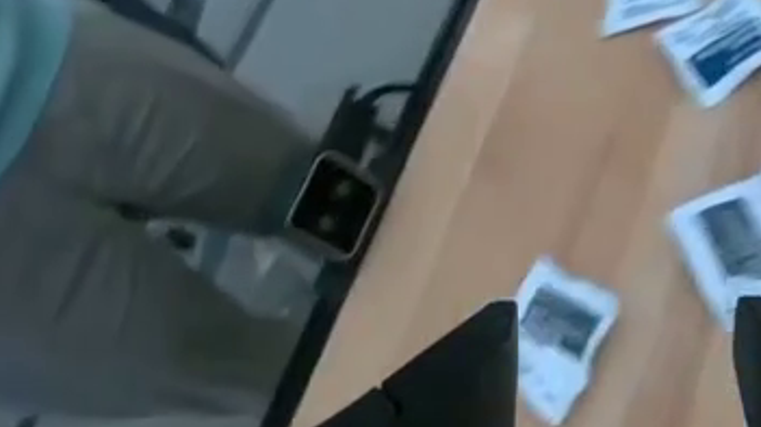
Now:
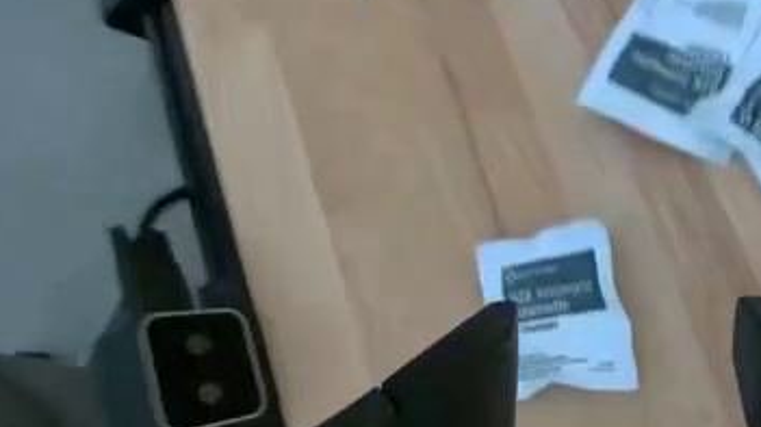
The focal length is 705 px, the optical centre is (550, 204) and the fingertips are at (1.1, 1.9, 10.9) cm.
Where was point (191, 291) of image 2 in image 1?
[367, 154]
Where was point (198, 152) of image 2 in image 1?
[436, 70]
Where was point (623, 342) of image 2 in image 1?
[573, 391]
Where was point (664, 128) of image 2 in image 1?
[708, 276]
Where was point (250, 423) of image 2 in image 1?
[336, 258]
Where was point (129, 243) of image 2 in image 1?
[351, 101]
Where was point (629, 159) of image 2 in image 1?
[673, 278]
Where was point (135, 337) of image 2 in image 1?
[314, 159]
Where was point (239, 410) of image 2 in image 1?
[338, 241]
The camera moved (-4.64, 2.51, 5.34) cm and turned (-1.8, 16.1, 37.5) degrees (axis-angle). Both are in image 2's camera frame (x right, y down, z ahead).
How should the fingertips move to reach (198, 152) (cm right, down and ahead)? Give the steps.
Match in image 1: (436, 70)
Lens distortion: small
With the camera's turn undone = (436, 70) rotated by (1.8, -16.1, -37.5) degrees = (155, 209)
Shift in y = 209 - 152 = 57 px
Pixels from centre = 209 - 204 = 5 px
Depth = (focal length · move down - pixels from centre · move ahead) / shift = (705 · 2.51 - 5 · 5.34) / 57 = (1769.55 - 26.7) / 57 = 1742.85 / 57 = 30.6 cm
Right of the camera ≈ -15.5 cm
Down from the camera ≈ -2.3 cm
Offset = (right, down, depth) - fingertips = (-15.5, -2.3, 30.6) - (1.1, 1.9, 10.9) = (-16.6, -4.2, 19.7) cm
Between the fingers? no
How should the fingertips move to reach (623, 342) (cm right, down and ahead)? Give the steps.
Match in image 1: (573, 391)
Lens distortion: small
With the camera's turn undone = (573, 391) rotated by (1.8, -16.1, -37.5) degrees = (490, 380)
Shift in x = 490 - 623 = -133 px
Pixels from centre = 490 - 550 = -60 px
Depth = (focal length · move right - pixels from centre · move ahead) / shift = (705 · (-4.64) - (-60) · 5.34) / (-133) = (-3271.2 - (-320.4)) / (-133) = -2950.8 / (-133) = 22.2 cm
Right of the camera = (x - centre x) · depth / focal length = (623 - 550) · 22.2 / 705 = 2.3 cm
Down from the camera = (y - centre y) · depth / focal length = (342 - 204) · 22.2 / 705 = 4.3 cm
Offset = (right, down, depth) - fingertips = (2.3, 4.3, 22.2) - (1.1, 1.9, 10.9) = (1.2, 2.4, 11.3) cm
Between the fingers? no
